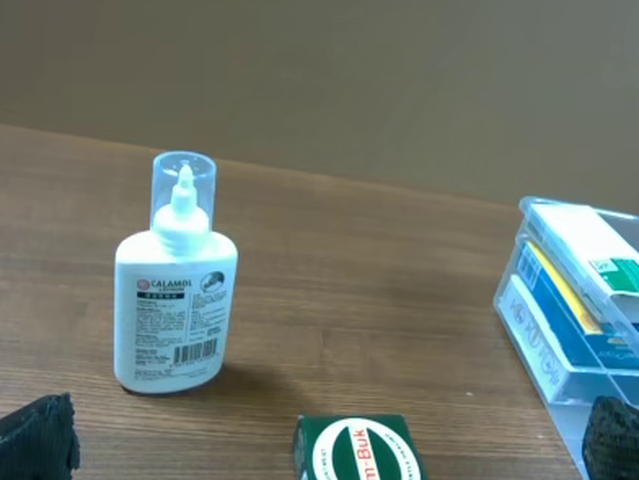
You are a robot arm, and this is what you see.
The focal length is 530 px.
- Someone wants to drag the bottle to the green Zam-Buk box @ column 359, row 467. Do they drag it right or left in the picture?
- right
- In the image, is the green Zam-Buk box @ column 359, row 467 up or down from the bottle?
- down
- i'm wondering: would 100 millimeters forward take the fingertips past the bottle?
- nope
